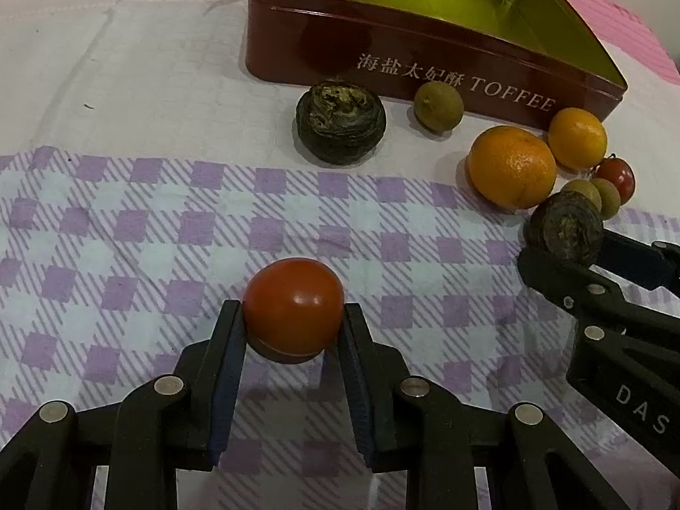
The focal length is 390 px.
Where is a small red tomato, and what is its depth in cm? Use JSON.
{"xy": [292, 301], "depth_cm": 10.6}
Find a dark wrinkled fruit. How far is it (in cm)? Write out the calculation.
Position in the image: (341, 120)
Edge pixels: (295, 114), (383, 131)
Apparent span = sqrt((383 - 295)^2 + (131 - 114)^2) = 90 px
Actual span: about 3.7 cm
Distance from the camera = focal length * actual span / apparent span = 390 * 3.7 / 90 = 16.0 cm
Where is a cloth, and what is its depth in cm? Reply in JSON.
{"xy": [35, 180], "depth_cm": 14.0}
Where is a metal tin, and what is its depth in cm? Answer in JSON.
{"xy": [435, 4], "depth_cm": 25.0}
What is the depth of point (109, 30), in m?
0.19
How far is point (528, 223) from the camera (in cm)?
16.1
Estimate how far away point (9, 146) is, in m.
0.15
